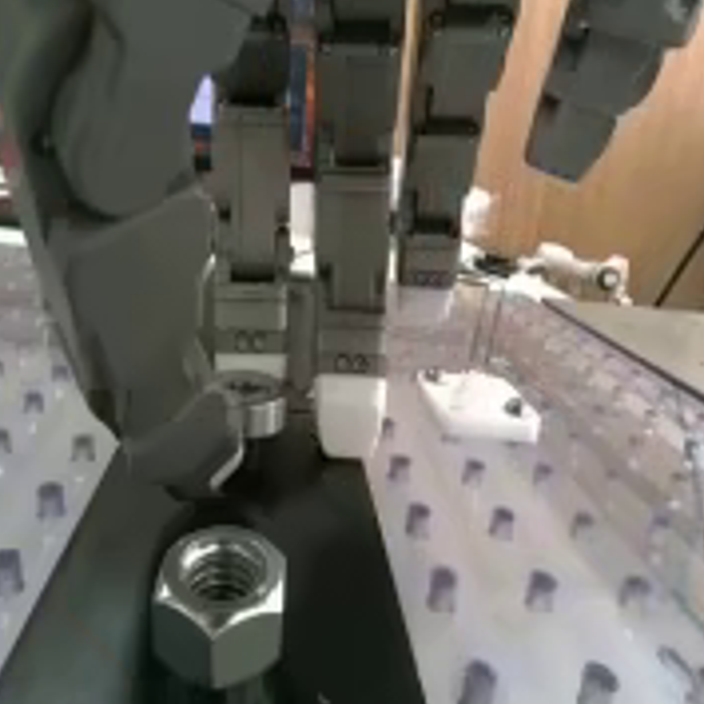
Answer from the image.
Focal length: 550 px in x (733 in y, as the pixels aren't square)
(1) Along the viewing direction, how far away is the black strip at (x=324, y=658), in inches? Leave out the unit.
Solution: 3.7
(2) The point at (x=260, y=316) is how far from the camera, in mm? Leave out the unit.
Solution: 166
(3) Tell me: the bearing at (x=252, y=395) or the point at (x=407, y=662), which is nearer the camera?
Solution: point at (x=407, y=662)
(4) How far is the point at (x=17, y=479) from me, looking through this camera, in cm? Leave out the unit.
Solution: 14.1
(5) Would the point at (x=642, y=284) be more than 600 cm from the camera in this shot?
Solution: no
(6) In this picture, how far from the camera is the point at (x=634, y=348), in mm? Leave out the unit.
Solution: 345
